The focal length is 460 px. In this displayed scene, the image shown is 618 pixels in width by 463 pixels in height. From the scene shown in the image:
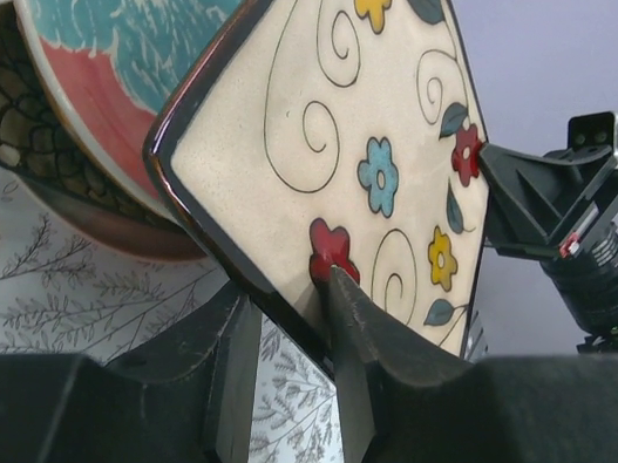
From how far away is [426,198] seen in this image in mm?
228

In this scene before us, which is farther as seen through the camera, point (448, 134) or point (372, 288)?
point (448, 134)

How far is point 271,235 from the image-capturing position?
4.88 inches

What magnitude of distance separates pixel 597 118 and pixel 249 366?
1.262ft

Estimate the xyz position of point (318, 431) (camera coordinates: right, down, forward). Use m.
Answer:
(0.007, 0.150, 0.346)

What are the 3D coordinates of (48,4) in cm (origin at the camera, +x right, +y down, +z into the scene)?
(-9.5, -8.3, 16.2)

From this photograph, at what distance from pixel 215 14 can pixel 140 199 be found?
13.5 cm

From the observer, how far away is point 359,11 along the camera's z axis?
0.170 metres

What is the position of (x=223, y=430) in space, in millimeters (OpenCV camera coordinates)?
(-14, 32, 74)

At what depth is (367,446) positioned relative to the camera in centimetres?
6.9

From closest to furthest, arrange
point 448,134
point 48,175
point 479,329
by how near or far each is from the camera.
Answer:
point 48,175 < point 448,134 < point 479,329

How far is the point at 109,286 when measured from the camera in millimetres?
230

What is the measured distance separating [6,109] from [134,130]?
1.88 inches

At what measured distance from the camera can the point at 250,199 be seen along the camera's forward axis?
0.382ft

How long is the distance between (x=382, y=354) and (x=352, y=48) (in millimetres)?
123

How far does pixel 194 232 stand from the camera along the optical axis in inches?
4.04

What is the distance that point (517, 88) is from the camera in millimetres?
572

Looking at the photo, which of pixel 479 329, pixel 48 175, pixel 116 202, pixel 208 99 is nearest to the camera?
pixel 208 99

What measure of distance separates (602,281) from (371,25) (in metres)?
0.289

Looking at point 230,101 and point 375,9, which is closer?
point 230,101

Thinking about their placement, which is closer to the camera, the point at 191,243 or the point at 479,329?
the point at 191,243

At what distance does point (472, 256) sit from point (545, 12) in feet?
1.369

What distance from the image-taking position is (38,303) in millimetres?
201
